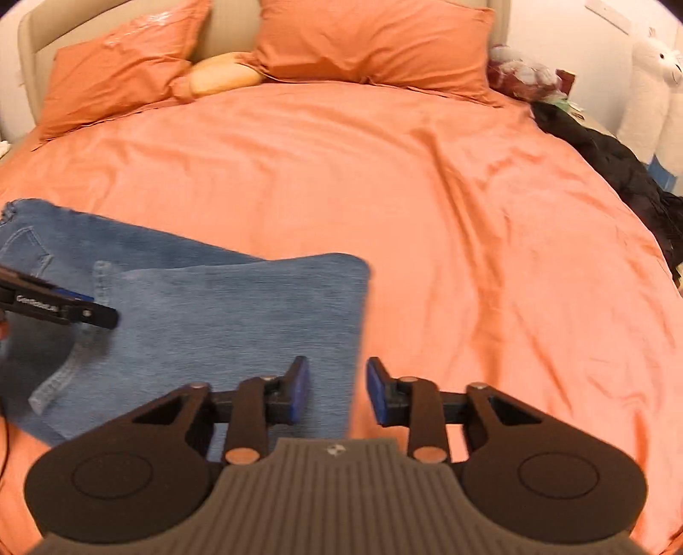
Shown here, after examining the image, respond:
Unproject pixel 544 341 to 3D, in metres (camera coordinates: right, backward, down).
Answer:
(0.177, -0.235, 0.046)

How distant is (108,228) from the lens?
0.310m

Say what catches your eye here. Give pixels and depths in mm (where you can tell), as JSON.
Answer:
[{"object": "yellow cushion", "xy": [224, 74], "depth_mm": 649}, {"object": "orange bedsheet", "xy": [427, 192], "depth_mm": 374}, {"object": "white plush llama", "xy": [649, 89]}]

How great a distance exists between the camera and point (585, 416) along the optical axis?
18.9 cm

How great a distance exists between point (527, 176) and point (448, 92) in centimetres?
40.4

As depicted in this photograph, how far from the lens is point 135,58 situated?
1.832ft

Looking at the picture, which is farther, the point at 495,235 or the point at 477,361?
the point at 495,235

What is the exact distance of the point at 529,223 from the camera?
1.106ft

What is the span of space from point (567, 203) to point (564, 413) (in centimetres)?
33.1

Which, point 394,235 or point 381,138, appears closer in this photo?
point 394,235

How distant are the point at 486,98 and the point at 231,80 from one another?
650mm

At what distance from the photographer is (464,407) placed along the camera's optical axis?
0.084 metres

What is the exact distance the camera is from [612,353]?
0.224m

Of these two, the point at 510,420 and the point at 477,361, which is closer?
the point at 510,420

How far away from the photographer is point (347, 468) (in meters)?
0.053

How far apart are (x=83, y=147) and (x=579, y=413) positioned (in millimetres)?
987

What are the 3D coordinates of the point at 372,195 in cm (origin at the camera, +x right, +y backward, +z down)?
(3.8, -36.8, -11.0)

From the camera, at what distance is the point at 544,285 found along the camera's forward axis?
277mm
